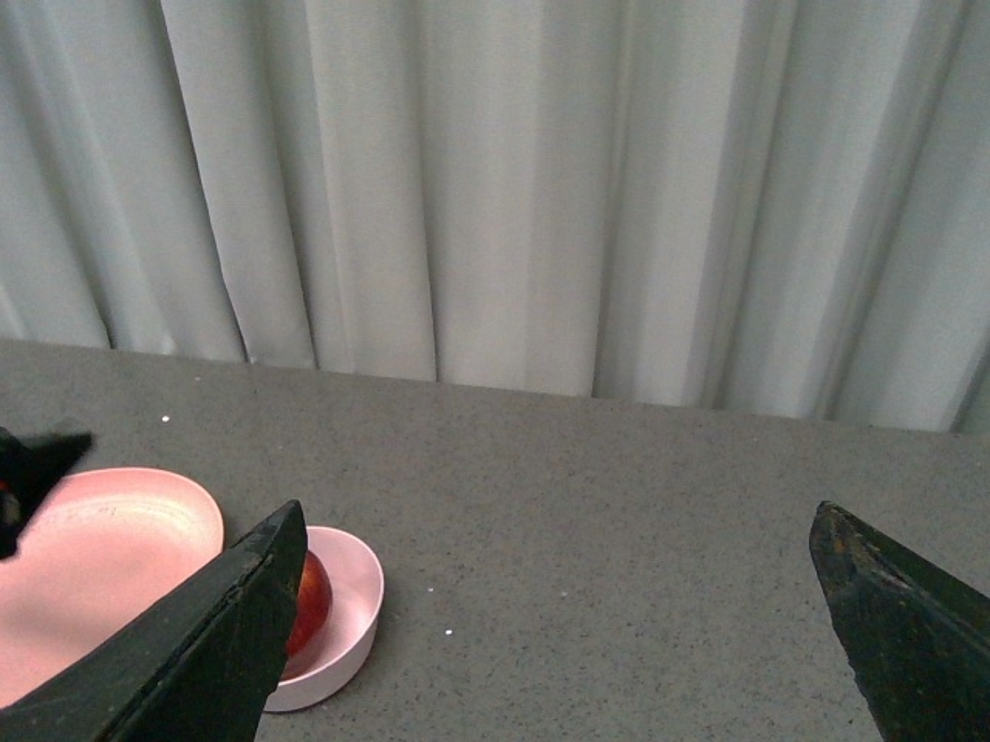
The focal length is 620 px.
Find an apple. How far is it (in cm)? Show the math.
Pixel: (311, 600)
Opposite edges: (303, 648), (321, 565)
Size in pixels = √((321 - 303)² + (648 - 565)²) = 85 px
Physical size ≈ 5.2 cm
Depth = focal length × physical size / size in pixels = 620 × 5.2 / 85 = 37.9 cm
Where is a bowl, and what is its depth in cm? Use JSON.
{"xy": [353, 594], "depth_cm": 43.1}
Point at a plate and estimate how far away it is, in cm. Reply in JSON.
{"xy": [93, 558], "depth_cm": 47.1}
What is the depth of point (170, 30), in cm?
51.7
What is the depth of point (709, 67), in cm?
50.3
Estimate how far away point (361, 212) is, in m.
0.590
